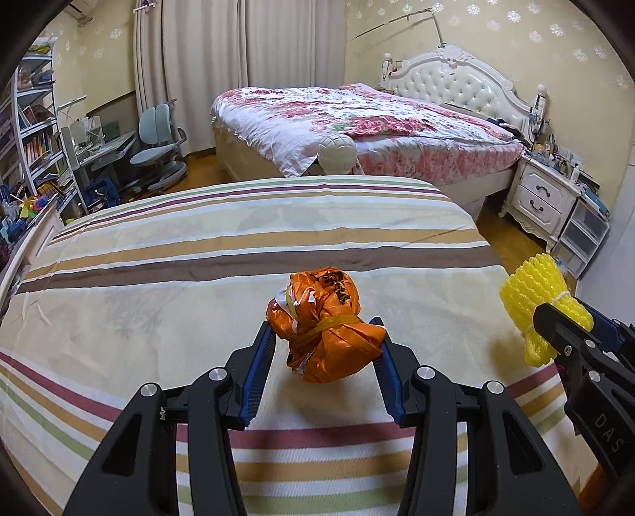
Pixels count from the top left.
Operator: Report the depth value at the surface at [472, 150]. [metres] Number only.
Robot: 0.826
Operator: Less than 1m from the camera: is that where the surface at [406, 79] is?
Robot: no
